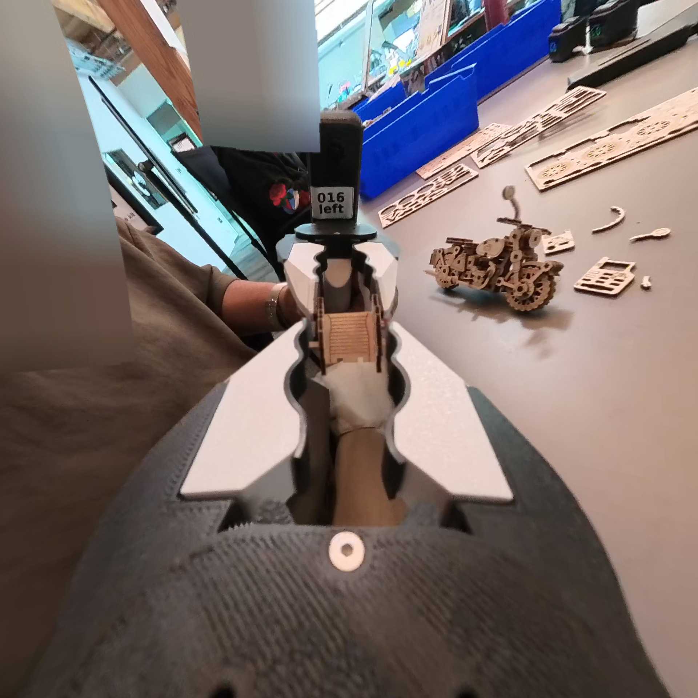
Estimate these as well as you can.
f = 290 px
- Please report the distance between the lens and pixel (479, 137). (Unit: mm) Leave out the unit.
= 571
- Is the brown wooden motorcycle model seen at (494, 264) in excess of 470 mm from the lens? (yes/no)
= No
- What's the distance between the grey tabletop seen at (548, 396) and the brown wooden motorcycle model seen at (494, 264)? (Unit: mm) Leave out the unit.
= 117
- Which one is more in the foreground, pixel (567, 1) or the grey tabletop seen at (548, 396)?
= grey tabletop seen at (548, 396)
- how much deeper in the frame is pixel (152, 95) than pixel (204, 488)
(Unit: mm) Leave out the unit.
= 4580
